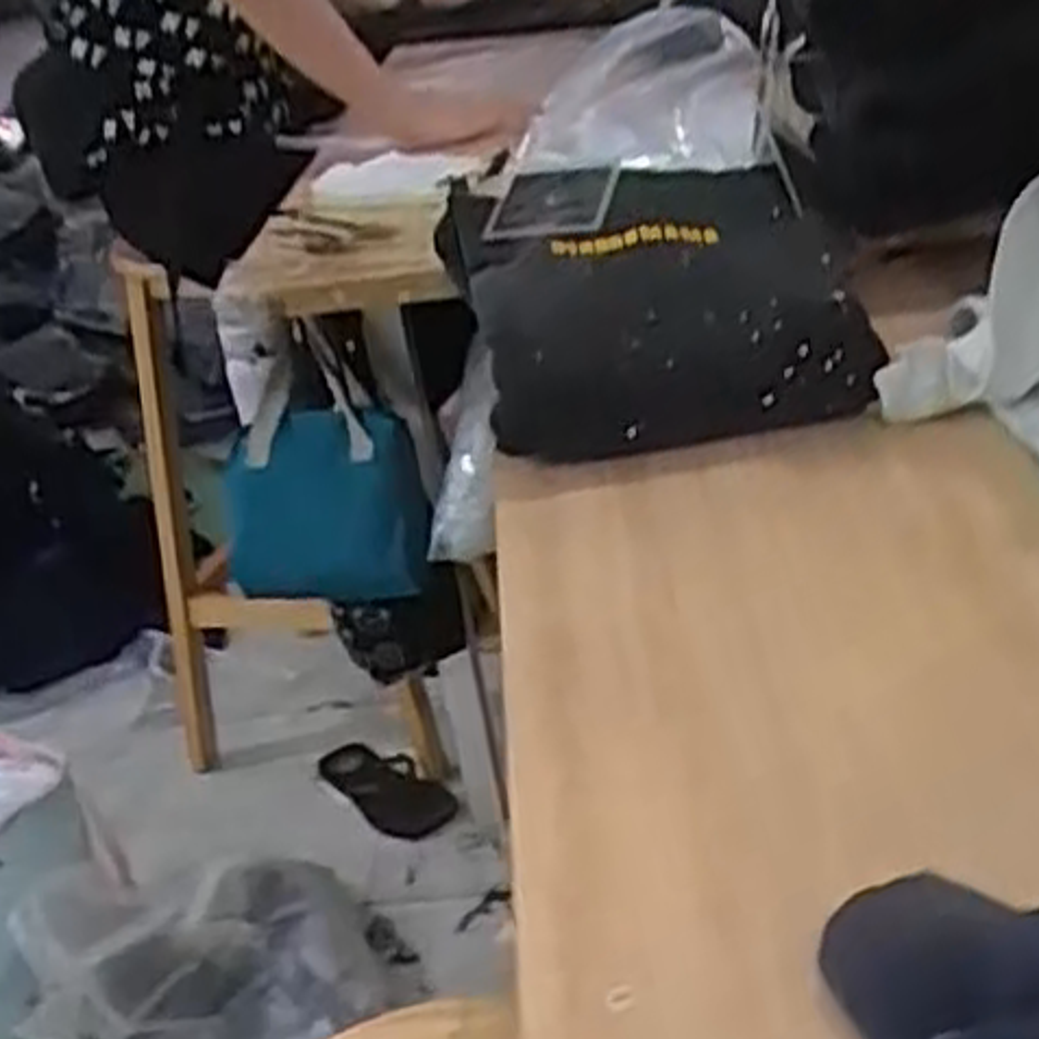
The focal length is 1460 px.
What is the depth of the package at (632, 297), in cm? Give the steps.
Edges: (472, 312), (866, 312)
True span ~ 27.6 cm
Apparent span = 866 - 472 = 394 px
Distance = focal length * true span / apparent span = 1460 * 27.6 / 394 = 102.3 cm
